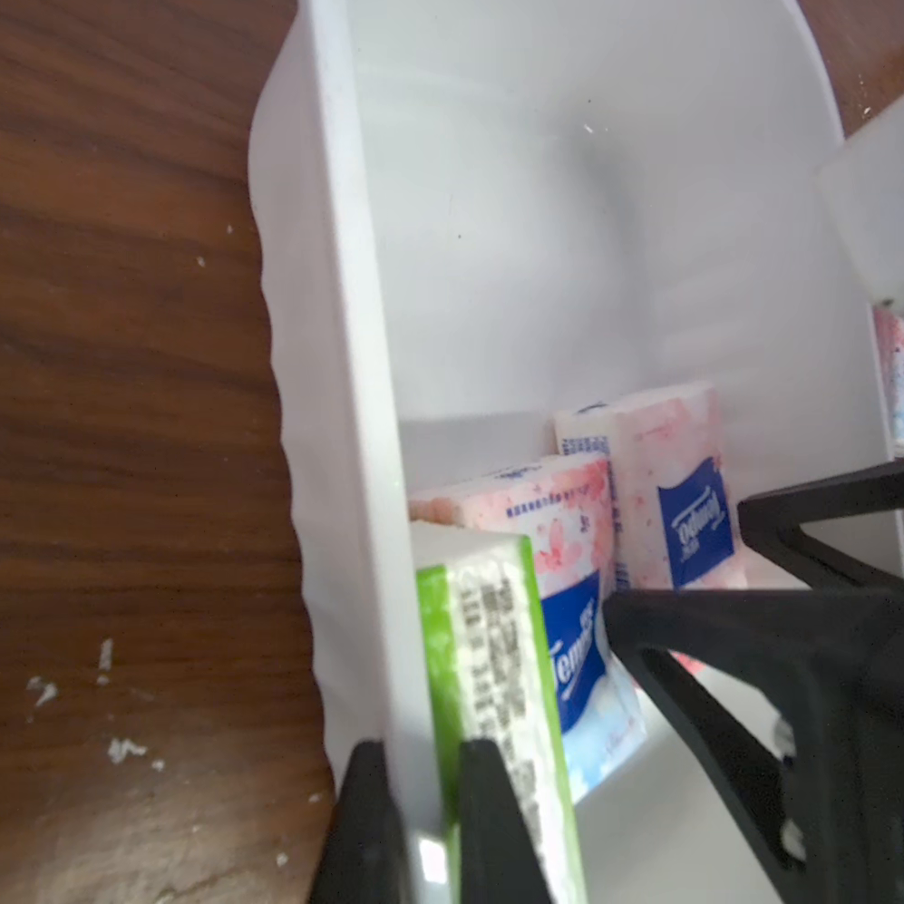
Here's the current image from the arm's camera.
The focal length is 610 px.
Give the fingertip-relative position of the storage box at column 337, row 344, gripper frame.
A: 1.5 cm left, 5.7 cm down, 1.5 cm forward
B: 1.5 cm left, 5.7 cm up, 1.5 cm forward
B: 1.5 cm left, 5.7 cm up, 1.5 cm forward
